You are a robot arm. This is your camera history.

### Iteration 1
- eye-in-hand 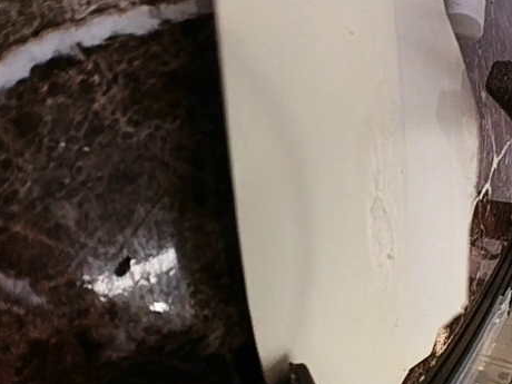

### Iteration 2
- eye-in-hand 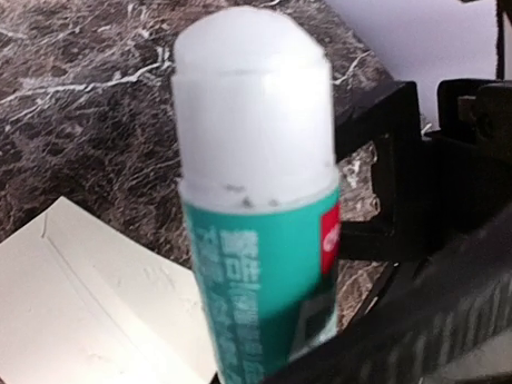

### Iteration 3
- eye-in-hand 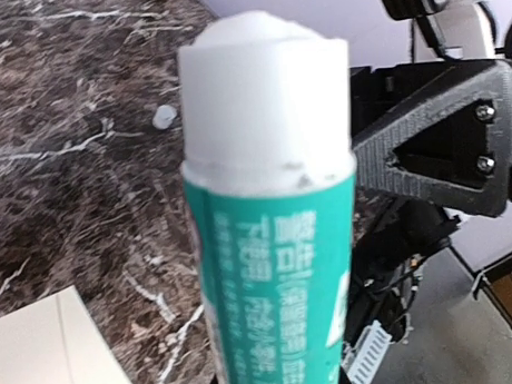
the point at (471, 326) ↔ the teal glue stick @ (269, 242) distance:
76 centimetres.
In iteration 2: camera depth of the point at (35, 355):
22 centimetres.
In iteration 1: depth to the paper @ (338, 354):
12 centimetres.
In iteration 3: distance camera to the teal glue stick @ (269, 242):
5 centimetres.
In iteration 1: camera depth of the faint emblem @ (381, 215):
13 centimetres.
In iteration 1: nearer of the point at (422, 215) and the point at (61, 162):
The point at (61, 162).
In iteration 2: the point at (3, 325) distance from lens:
22 centimetres.
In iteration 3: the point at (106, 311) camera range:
33 centimetres.
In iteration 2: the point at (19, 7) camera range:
32 centimetres.
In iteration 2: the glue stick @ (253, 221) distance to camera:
5 centimetres.
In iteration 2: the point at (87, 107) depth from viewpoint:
32 centimetres.
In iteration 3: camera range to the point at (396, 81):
18 centimetres.
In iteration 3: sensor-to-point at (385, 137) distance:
12 centimetres.
